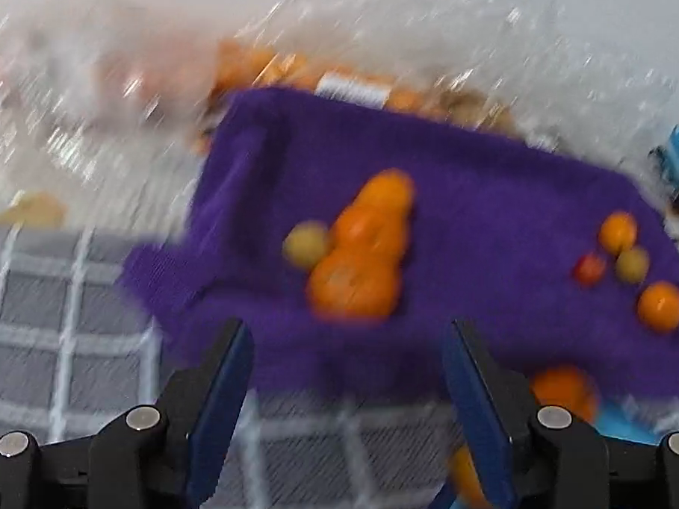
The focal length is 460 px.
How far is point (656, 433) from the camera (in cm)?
20.6
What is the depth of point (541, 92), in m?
0.410
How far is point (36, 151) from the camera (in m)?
0.232
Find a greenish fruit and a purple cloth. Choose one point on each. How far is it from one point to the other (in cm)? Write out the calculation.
Greenish fruit: pixel (306, 245), depth ≈ 23.3 cm
Purple cloth: pixel (476, 201), depth ≈ 33.3 cm
Offset across the image ≈ 11.9 cm
Depth offset = 33.3 - 23.3 = 10.0 cm
Total distance = √(offset across the image² + depth offset²) = √(11.9² + 10.0²) = 15.5 cm
